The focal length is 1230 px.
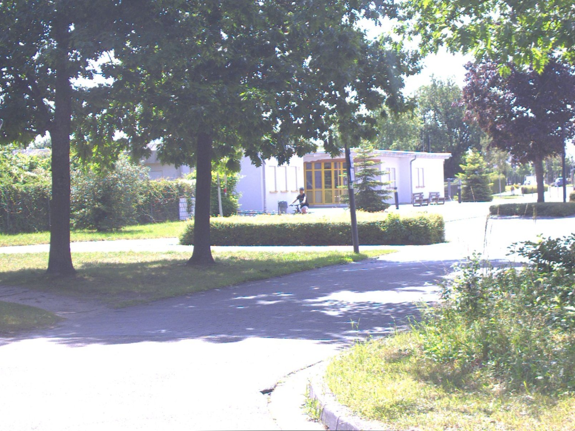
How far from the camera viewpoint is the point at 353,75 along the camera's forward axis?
76.9ft

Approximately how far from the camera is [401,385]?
9.54 meters

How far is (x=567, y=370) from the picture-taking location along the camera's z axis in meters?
8.81

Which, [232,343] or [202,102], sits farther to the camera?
[202,102]

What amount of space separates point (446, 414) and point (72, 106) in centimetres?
1625

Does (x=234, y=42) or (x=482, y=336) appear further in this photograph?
(x=234, y=42)

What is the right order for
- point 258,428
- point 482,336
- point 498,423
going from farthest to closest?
point 482,336, point 258,428, point 498,423

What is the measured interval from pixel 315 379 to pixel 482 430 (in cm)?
345

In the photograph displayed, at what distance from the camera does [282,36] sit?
22991mm

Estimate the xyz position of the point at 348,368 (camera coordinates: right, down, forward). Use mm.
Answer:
(509, 1271, 10305)

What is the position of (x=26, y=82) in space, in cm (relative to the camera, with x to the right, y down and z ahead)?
(-509, -259, 2403)

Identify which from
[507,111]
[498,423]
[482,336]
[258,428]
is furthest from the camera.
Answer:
[507,111]

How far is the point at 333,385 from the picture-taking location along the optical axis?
376 inches

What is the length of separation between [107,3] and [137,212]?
78.7 feet

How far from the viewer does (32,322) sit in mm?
16318

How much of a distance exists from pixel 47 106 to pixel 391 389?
50.8 ft

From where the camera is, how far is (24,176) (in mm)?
42406

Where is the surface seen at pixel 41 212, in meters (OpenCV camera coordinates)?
(-8.48, -0.11, 42.48)

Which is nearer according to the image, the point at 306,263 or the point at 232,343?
the point at 232,343

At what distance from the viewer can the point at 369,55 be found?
22359mm

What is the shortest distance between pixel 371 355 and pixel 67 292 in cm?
1075

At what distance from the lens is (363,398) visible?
347 inches

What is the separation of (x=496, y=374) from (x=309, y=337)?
4.66m
